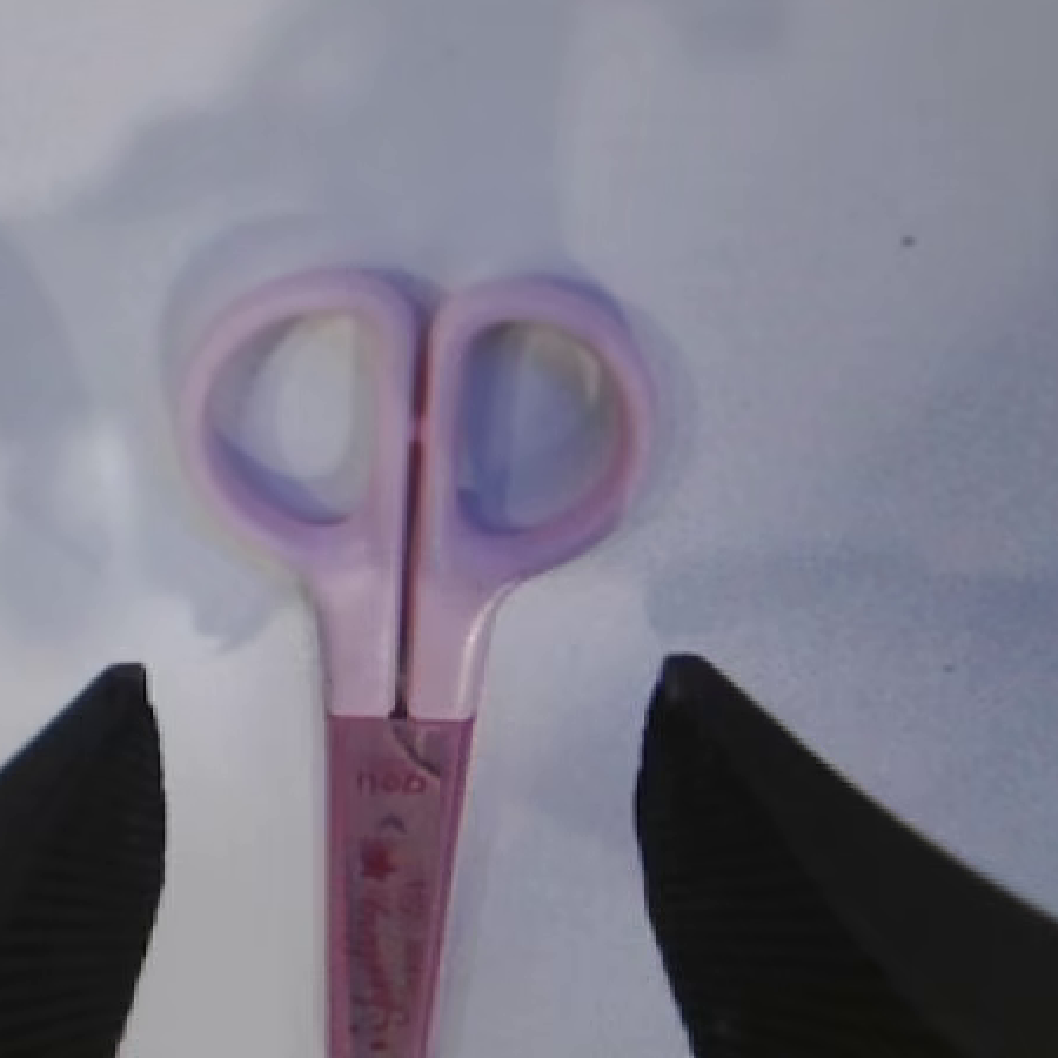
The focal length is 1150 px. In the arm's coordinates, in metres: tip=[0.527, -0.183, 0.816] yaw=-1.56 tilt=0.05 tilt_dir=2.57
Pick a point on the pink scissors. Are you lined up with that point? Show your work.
Pink scissors: at (407, 563)
Where the gripper would land: (398, 595)
Error right in the picture ≈ 0.001 m
Error up in the picture ≈ 0.004 m
Picture right, in the arm's axes = (cos(yaw), sin(yaw)) = (cos(-1.56), sin(-1.56)) = (0.011, -1.000)
Picture up, in the arm's axes = (-sin(yaw), cos(yaw)) = (1.000, 0.011)
Move = error right × picture right + error up × picture up = 0.001 × (0.011, -1.000) + 0.004 × (1.000, 0.011) = (0.004, -0.001) m
New position = tip + move = (0.527, -0.183) + (0.004, -0.001) = (0.531, -0.184) m
Length of the move = √(0.004² + (-0.001)²) = 0.004 m
Lined up (within 0.02 m)? 0.004 < 0.02, so yes
